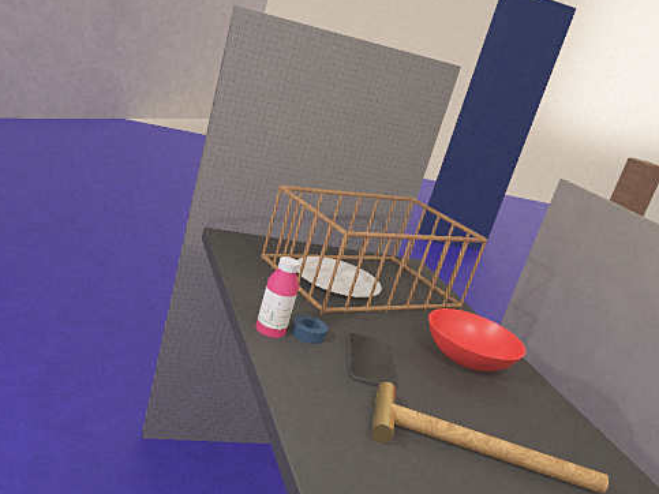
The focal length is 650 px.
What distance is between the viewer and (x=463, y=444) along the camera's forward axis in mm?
858

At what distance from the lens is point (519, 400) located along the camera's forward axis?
104.0 cm

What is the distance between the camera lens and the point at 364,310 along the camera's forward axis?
118.6cm

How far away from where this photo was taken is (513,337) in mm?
1149

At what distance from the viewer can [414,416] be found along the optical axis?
86.0cm

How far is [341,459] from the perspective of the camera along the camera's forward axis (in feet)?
2.525

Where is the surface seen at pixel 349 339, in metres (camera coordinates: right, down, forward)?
(0.033, 0.149, 1.053)

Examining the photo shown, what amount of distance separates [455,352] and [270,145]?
68.1cm

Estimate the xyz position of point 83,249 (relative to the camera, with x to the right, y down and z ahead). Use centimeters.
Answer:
(-104.0, 0.9, 267.9)

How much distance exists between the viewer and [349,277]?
1.324 meters

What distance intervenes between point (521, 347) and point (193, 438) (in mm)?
1005

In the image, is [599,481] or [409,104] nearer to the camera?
[599,481]

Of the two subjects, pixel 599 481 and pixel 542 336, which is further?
pixel 542 336

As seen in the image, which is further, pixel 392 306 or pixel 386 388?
pixel 392 306

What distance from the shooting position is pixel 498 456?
33.71 inches

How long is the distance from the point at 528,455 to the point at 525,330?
841mm

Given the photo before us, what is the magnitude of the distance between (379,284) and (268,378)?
467 mm

